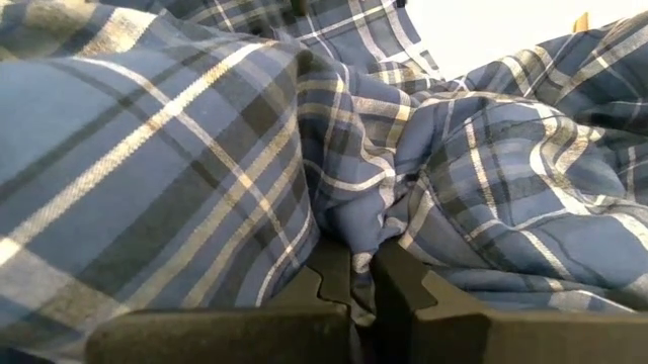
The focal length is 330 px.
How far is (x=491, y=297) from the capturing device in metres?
0.088

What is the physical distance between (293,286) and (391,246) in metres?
0.034

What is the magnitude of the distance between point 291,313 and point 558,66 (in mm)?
150

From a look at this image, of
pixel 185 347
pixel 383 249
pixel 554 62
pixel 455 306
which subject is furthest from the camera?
pixel 554 62

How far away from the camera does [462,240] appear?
9.6 cm

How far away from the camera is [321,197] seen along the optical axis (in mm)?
91

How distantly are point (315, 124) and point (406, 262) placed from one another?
4.3cm

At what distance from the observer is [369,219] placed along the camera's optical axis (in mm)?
89

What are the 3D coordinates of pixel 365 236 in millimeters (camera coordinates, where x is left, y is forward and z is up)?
(-10, 88, -14)

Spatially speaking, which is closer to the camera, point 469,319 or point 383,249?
point 469,319

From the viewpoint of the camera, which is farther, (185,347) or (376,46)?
(376,46)

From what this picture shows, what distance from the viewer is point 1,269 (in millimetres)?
47

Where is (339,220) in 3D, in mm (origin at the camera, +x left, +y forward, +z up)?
(-4, 89, -10)

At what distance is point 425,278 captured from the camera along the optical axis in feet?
0.228

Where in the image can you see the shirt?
[183, 152]

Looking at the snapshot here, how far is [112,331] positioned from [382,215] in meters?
0.073

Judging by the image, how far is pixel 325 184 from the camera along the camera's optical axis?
3.53 inches

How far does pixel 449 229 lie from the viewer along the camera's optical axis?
9.8cm
